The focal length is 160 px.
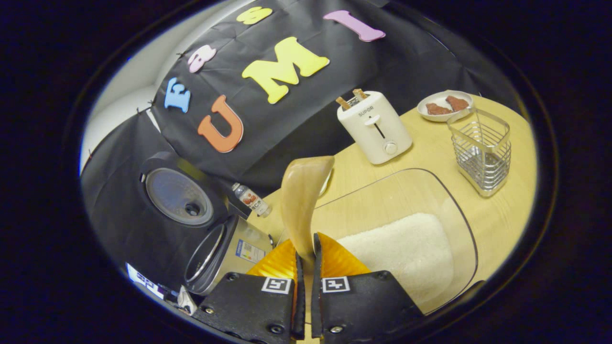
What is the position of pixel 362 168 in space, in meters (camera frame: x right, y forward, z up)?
(0.160, 0.424, 0.021)

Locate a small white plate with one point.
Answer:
(441, 102)

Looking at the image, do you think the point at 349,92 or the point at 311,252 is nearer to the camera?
the point at 311,252

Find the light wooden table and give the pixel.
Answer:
(506, 210)

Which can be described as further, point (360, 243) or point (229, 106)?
point (229, 106)

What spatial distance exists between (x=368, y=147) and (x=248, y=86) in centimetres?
64.5

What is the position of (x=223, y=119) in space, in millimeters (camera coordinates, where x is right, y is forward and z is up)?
(-436, 667, 330)

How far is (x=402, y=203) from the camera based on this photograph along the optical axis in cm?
23.7

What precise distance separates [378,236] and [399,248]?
1.81 inches

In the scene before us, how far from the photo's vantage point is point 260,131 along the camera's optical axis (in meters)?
0.676

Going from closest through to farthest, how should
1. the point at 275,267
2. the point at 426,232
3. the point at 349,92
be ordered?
the point at 275,267
the point at 426,232
the point at 349,92

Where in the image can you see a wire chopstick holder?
(480,148)

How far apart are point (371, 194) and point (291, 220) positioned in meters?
0.272

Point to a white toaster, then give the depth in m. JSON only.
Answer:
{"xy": [375, 125], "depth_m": 0.286}

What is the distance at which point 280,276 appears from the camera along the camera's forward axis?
7.4 cm

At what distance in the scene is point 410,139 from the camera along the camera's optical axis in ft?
0.998

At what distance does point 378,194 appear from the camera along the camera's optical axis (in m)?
0.303

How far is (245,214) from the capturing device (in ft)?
2.773

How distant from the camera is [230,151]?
74.3cm

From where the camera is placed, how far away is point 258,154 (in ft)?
2.359

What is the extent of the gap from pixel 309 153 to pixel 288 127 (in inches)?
6.64
